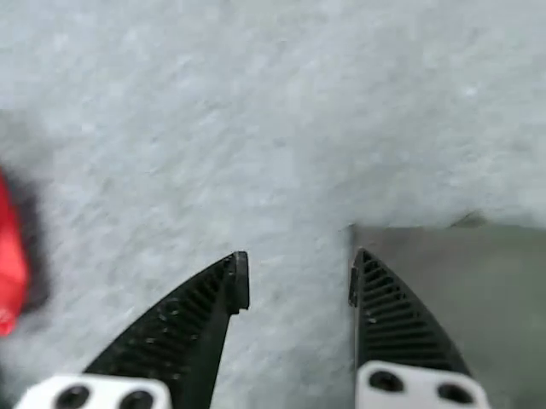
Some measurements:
Input: Range to the surface at (206, 233) (meters)? Reply in plain English.
Output: That's 0.252 m.
Input: Need depth of the surface at (454, 332) from the camera. (Unit: meters) Reply in plain English.
Output: Looks like 0.253 m.
Input: Tell me how far it is between the surface at (313, 296) and the surface at (274, 98). (Unit: meters) Reply in plain English.
Output: Looks like 0.135 m.
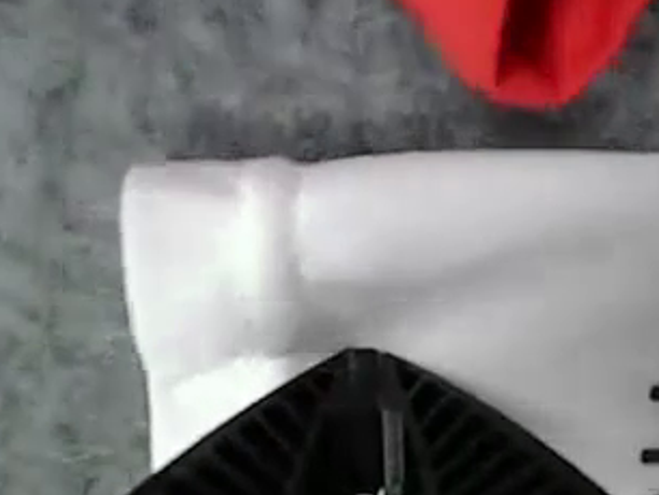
Input: Range to the surface at (218, 130) (meters)? Reply in plain English.
Output: That's 0.110 m.
Input: Need depth of the surface at (541, 377) from the camera. (Unit: meters) Reply in plain English.
Output: Looks like 0.115 m.
Input: Tell me how far it is between the surface at (304, 74) and the surface at (218, 130). (Unit: meters) Reply in plain English.
Output: Looks like 0.012 m.
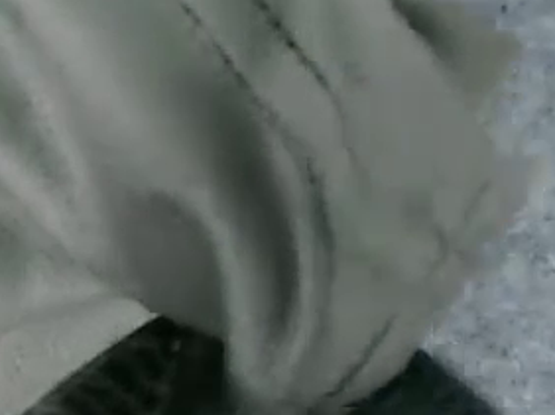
Input: Range to the surface at (154, 75) (meters)? Reply in plain English.
Output: That's 0.130 m.
Input: Need depth of the surface at (42, 317) from the camera. (Unit: meters) Reply in plain English.
Output: Looks like 0.144 m.
Input: Tell me how far it is between the surface at (42, 317) and the surface at (123, 101). (Unit: meters) Reply in plain English.
Output: Looks like 0.039 m.
